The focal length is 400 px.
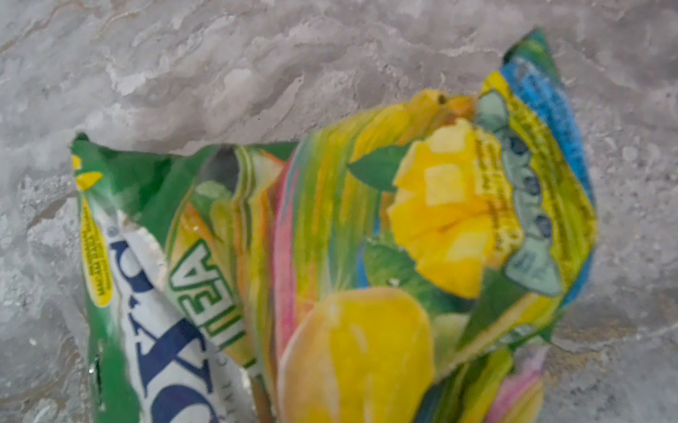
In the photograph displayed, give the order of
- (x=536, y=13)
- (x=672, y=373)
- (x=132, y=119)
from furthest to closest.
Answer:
(x=132, y=119)
(x=536, y=13)
(x=672, y=373)

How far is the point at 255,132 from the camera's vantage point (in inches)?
5.37

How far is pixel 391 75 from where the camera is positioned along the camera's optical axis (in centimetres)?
12.8

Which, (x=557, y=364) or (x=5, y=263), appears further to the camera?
(x=5, y=263)

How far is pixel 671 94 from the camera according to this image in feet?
0.360

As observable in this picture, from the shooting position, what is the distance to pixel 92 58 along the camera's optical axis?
0.157 m

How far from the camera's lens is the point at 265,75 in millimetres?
139

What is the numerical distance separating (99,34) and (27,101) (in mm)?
40

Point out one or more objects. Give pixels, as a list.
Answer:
- green tea packet (352, 246)

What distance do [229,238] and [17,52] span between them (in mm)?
146

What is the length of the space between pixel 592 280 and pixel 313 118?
0.093 metres

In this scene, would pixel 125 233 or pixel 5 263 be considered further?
pixel 5 263

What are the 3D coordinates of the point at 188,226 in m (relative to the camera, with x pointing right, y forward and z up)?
(-0.037, 0.098, -0.004)

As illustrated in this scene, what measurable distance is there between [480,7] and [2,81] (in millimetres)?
187

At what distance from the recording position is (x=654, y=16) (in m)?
0.114

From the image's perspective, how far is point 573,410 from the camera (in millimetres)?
104

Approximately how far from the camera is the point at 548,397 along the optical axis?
10.5cm

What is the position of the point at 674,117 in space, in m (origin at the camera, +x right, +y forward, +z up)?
(0.091, 0.109, 0.024)
